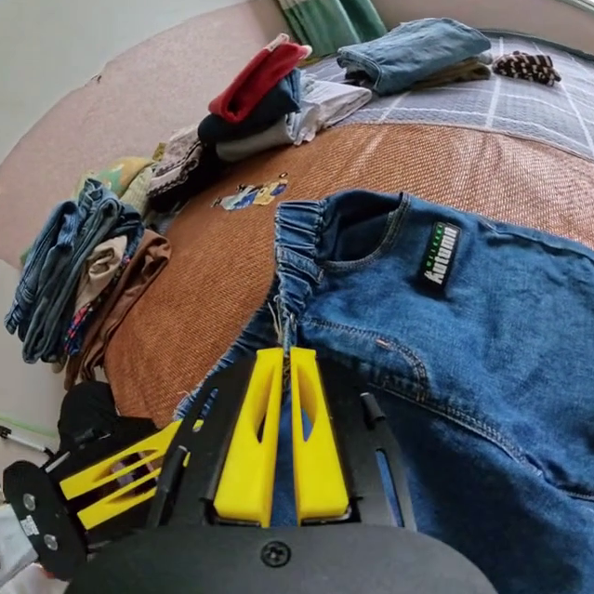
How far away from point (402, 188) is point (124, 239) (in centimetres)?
46.9

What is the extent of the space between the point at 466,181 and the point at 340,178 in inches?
6.58

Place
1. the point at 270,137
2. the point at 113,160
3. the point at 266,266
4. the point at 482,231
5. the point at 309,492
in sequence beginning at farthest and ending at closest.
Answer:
the point at 113,160
the point at 270,137
the point at 266,266
the point at 482,231
the point at 309,492

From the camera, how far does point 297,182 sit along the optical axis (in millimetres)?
401

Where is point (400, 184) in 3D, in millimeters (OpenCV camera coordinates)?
(126, -145, 305)

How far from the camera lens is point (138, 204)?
626mm

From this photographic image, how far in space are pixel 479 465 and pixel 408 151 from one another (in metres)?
0.386

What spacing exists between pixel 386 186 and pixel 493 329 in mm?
223

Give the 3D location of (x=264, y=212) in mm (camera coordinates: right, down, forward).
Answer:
(-48, -128, 388)

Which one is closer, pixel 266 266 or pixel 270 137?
pixel 266 266

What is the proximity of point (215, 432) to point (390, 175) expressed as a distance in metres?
0.357

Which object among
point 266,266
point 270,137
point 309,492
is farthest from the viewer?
point 270,137

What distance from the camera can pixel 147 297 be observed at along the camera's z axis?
0.415m

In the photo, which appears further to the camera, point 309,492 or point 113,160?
point 113,160

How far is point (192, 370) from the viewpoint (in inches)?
10.94

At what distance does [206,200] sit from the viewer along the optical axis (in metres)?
0.528

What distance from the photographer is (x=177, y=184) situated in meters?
0.571

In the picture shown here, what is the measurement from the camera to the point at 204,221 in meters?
0.468

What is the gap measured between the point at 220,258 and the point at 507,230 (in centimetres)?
35.5

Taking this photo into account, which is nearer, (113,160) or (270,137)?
(270,137)

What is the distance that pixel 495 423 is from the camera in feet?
0.387

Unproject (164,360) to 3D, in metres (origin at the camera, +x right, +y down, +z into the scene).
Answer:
(-0.175, 0.076, 0.310)

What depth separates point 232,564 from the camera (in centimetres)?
3.2
